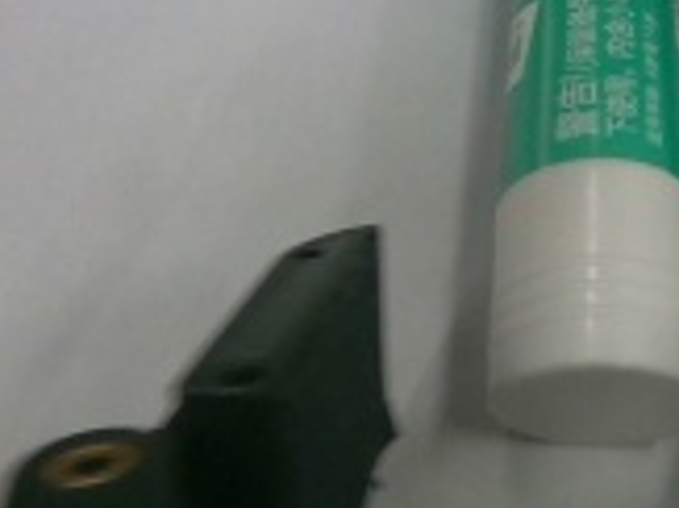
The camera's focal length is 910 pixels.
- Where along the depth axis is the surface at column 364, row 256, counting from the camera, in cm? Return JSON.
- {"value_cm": 9.0}
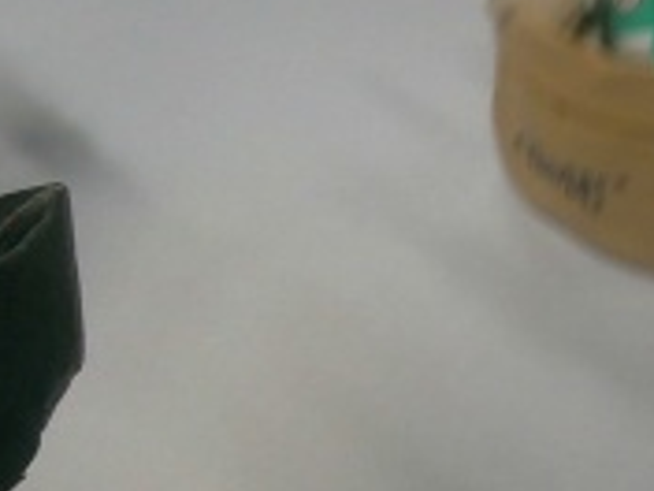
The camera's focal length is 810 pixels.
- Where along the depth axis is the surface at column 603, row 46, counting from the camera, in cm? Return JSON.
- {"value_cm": 20.6}
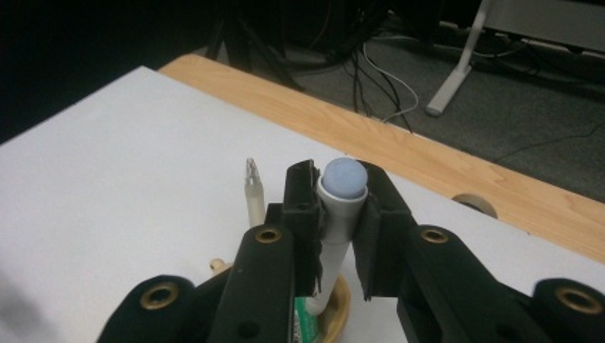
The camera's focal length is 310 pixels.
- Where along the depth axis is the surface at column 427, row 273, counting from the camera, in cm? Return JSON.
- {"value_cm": 6.0}
